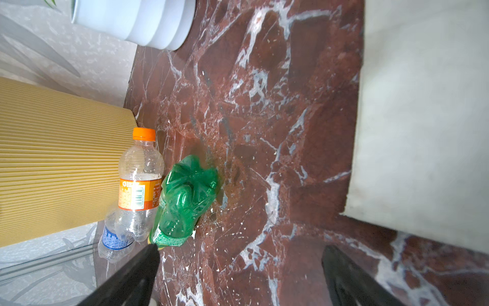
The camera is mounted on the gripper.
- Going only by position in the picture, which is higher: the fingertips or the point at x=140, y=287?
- the fingertips
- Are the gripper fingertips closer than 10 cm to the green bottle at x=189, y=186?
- yep
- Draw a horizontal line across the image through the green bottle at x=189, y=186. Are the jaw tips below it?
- yep
